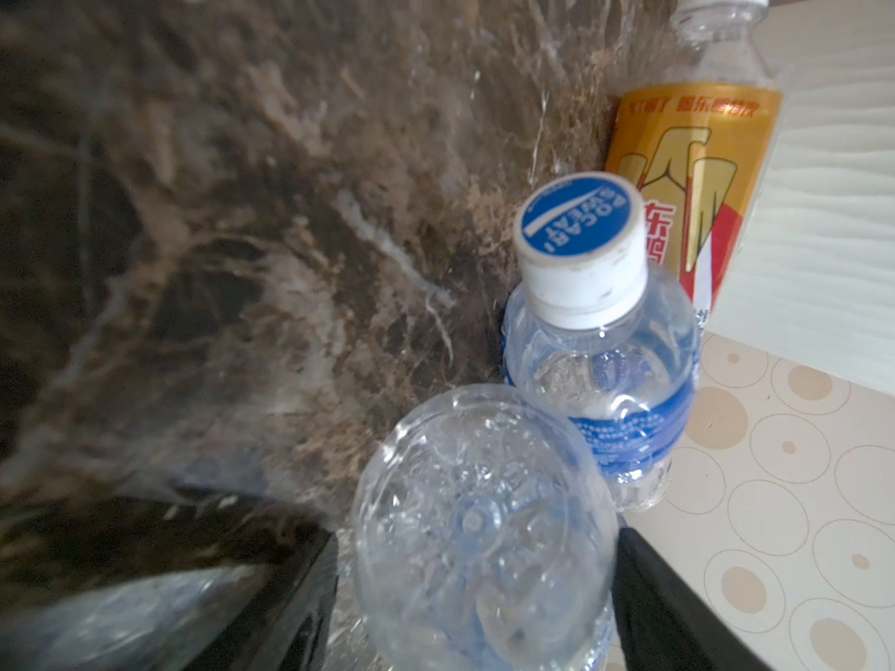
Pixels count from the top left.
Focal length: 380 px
How far forward must the end effector still travel before its fingertips come level with the white cap at pixel x=581, y=225 in cm? Approx. 2.3 cm
In the wrist camera's image, what's the vertical gap between the white cap at pixel x=581, y=225 and the gripper's pointing direction in cm? 7.1 cm up
How far must the arm move sideways so the gripper is aligned with the white cap at pixel x=581, y=225 in cm? 2.6 cm to the right
